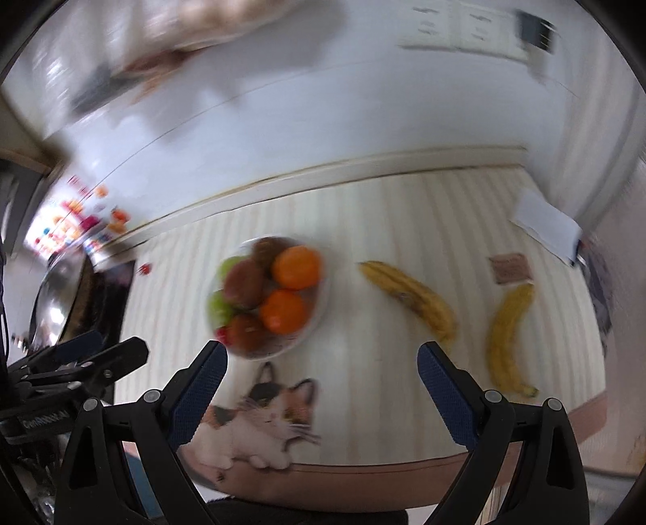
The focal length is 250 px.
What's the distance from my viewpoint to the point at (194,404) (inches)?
Roughly 3.0 inches from the viewpoint.
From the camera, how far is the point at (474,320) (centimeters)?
It's roughly 29.5 centimeters from the lens.
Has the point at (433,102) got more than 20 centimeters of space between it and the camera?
yes
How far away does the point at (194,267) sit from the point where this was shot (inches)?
Estimated at 18.6 inches.
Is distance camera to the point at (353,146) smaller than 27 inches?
yes
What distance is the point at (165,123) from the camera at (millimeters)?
That's 309 millimeters.
